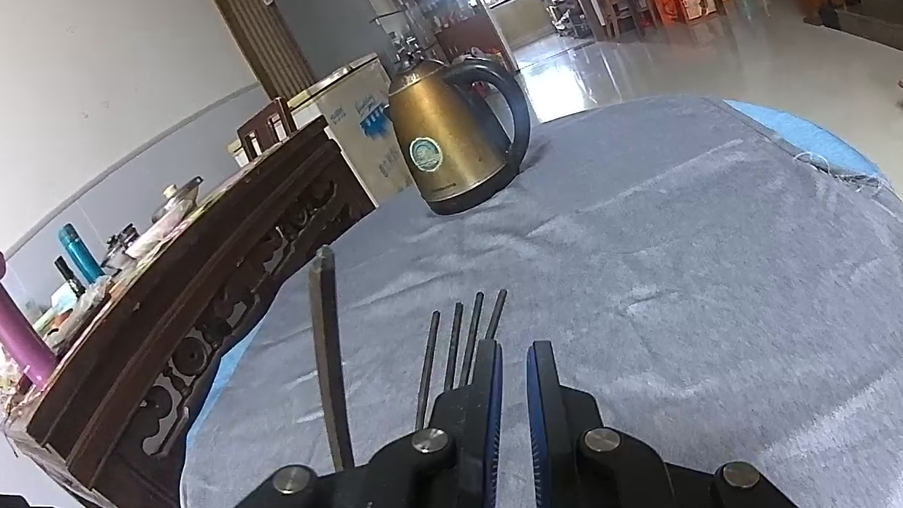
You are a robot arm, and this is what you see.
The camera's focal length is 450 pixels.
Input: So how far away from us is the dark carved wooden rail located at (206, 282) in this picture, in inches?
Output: 23.8in.
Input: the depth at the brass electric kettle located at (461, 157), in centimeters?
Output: 61.5cm.
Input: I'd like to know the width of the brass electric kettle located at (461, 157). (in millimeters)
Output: 192mm.
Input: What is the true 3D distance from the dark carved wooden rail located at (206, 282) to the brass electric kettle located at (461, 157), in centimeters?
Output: 46.2cm.
